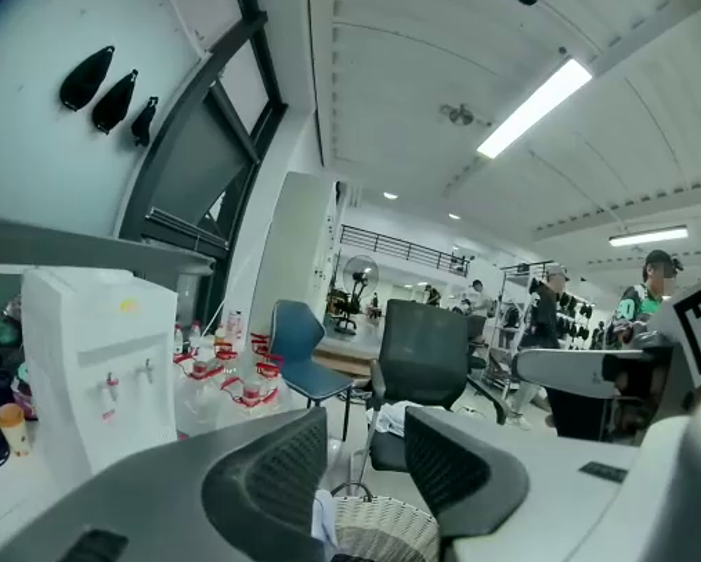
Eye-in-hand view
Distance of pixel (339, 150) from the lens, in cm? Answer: about 276.3 centimetres
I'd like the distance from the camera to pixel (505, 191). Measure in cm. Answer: about 240.8 centimetres
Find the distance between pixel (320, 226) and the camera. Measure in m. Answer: about 1.649 metres
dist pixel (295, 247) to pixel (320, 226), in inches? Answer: about 10.0 inches
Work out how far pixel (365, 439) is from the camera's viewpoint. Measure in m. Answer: about 1.147 metres
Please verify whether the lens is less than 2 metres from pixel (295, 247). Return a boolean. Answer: true
